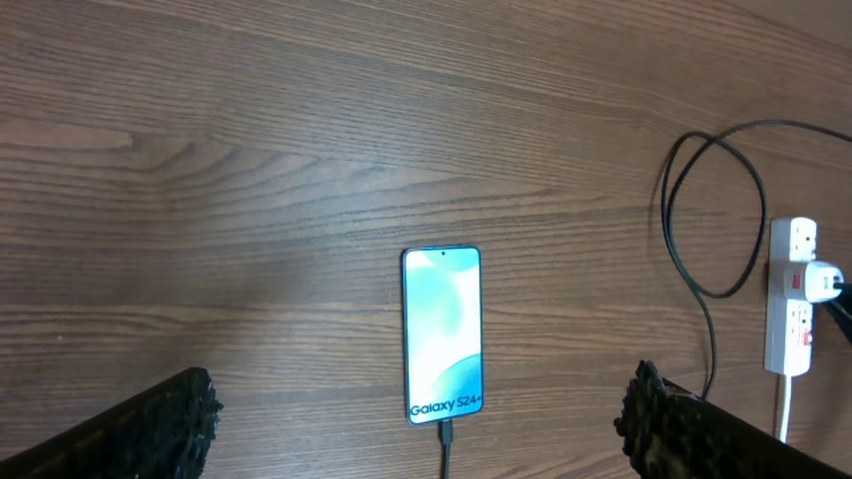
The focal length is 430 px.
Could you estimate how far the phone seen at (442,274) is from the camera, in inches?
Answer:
Looks like 15.4 inches.
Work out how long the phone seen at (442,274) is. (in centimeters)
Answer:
15.7 centimeters, roughly.
